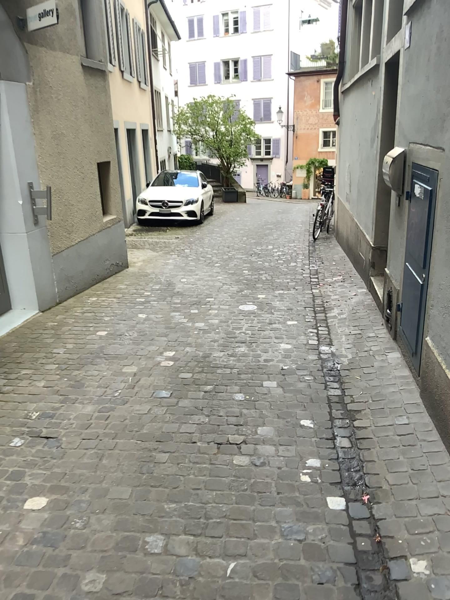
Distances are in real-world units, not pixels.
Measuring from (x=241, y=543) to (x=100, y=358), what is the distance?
2.19m

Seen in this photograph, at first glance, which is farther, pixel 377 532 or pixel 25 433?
pixel 25 433

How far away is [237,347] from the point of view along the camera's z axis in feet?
13.3

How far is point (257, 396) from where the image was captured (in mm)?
3221

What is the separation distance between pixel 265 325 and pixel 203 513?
2.53 m

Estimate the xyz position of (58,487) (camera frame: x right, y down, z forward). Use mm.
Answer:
(-776, 910, 2324)

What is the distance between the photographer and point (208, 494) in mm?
2271

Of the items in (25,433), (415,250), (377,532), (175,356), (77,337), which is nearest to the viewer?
(377,532)

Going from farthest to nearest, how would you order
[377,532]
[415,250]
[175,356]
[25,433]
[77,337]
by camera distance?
[77,337], [175,356], [415,250], [25,433], [377,532]

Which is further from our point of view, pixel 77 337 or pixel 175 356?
pixel 77 337

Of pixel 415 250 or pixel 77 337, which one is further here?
pixel 77 337

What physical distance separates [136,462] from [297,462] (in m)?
0.82

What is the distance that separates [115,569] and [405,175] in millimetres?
2887

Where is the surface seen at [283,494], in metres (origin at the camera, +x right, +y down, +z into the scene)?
(0.27, 0.92, 2.27)

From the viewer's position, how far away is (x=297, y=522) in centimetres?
209

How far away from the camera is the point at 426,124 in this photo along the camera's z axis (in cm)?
297

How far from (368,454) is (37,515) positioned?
1.59 metres

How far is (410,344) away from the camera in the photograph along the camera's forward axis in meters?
3.31

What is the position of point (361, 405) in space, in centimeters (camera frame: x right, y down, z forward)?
(83, 68, 301)

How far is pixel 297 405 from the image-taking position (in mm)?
3090

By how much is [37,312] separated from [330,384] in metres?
3.06

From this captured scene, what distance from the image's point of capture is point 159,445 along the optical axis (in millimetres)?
2670

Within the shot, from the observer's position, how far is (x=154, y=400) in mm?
3174
